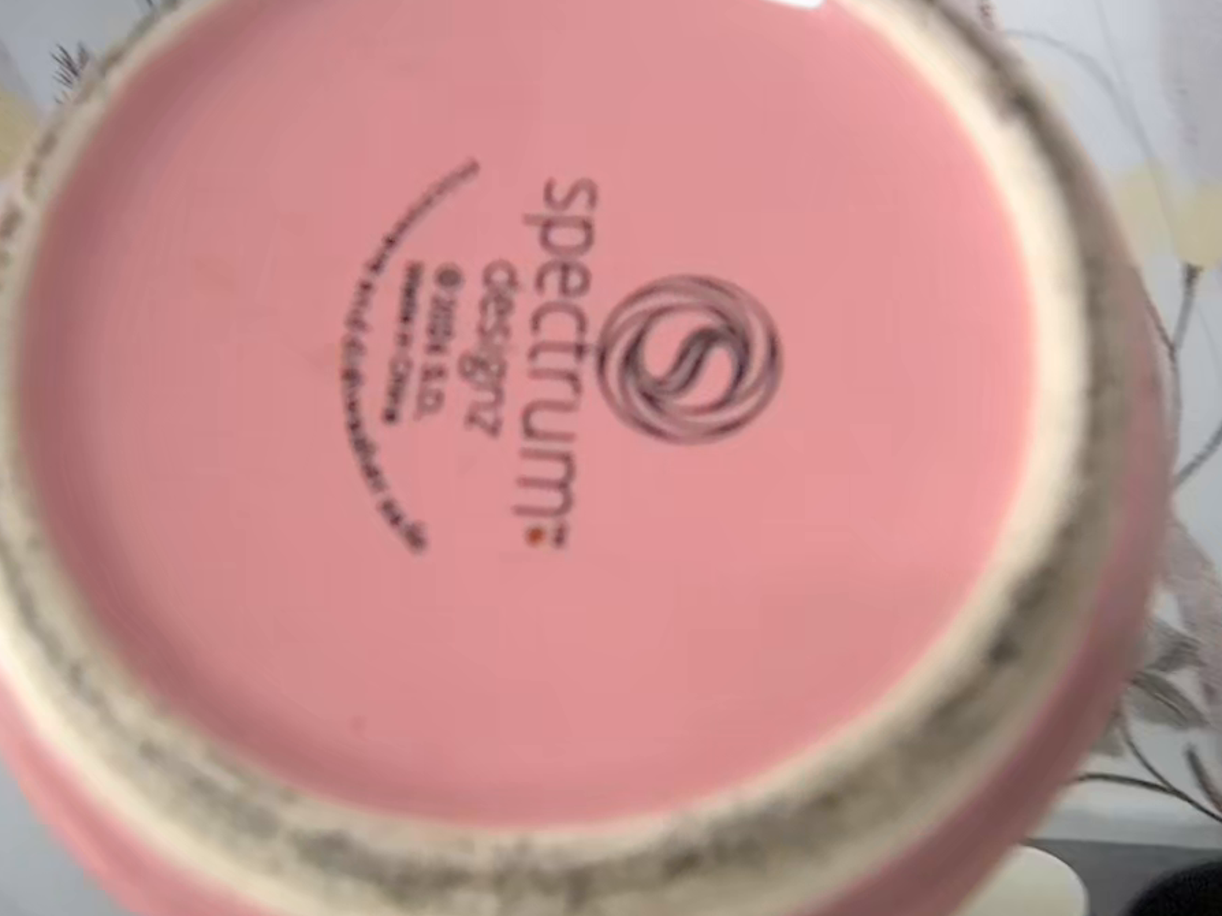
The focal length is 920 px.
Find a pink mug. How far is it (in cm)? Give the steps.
Position in the image: (551, 488)
Edges: (36, 149), (955, 906)
Apparent size = sqrt((955 - 36)^2 + (906 - 149)^2) = 1191 px
Real size: about 8.5 cm
Depth = focal length * real size / apparent size = 920 * 8.5 / 1191 = 6.6 cm
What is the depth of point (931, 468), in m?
0.065
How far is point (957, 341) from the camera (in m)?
0.067
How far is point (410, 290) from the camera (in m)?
0.072
